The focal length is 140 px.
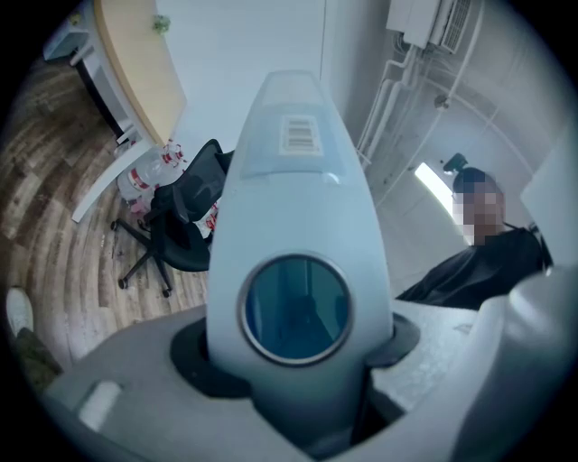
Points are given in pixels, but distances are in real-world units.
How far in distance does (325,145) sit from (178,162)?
1.90 metres

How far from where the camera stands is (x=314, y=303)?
0.236ft

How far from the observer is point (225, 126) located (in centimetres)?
124.8

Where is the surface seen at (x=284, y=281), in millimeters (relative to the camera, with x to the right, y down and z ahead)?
(-5, 29, 74)

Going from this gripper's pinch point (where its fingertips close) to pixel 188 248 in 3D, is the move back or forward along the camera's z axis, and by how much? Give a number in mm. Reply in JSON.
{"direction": "forward", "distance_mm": 801}

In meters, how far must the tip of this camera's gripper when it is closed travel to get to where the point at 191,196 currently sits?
1.36

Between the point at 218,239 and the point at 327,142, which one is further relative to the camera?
the point at 327,142

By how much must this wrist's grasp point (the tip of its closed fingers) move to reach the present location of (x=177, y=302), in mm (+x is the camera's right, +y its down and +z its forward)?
(-1172, 680, 917)

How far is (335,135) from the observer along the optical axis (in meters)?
0.10

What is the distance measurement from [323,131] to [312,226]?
0.09m

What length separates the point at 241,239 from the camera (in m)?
0.07

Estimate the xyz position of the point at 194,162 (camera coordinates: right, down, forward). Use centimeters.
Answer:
(-79.4, -54.1, 89.1)

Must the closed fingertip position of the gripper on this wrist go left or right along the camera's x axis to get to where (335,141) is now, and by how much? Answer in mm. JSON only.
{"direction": "right", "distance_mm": 28}

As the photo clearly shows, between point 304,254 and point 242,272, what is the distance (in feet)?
0.11

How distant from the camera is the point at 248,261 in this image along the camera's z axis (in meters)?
0.07

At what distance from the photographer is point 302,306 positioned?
73 millimetres

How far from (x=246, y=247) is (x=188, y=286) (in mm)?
1811

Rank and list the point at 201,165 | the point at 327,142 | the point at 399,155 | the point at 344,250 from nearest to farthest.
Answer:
the point at 344,250 < the point at 327,142 < the point at 201,165 < the point at 399,155

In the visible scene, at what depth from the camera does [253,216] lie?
0.08 m

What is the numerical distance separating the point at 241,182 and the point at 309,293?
84mm

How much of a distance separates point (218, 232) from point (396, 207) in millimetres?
4097

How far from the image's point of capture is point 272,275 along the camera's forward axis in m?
0.07

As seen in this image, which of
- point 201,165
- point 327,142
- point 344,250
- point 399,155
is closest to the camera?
point 344,250

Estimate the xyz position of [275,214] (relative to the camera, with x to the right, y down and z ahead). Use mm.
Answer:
(-10, -9, 79)

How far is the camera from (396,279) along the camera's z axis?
350.2cm

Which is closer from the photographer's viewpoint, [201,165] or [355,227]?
[355,227]

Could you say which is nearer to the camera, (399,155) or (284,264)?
(284,264)
